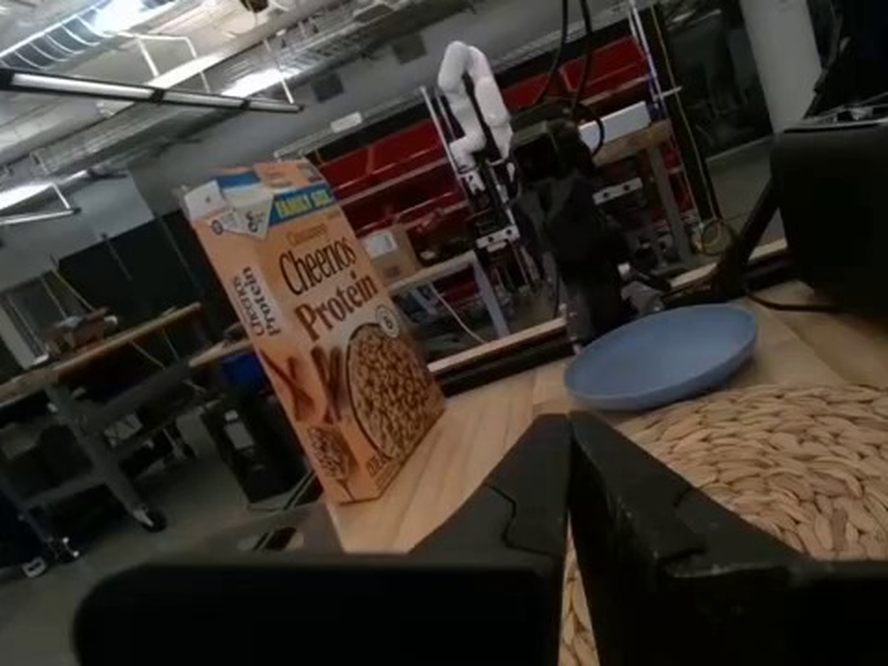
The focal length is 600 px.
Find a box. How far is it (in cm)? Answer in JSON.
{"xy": [309, 296], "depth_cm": 58.7}
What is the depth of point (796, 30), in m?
4.932
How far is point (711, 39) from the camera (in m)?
5.179
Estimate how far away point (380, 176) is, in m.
4.739
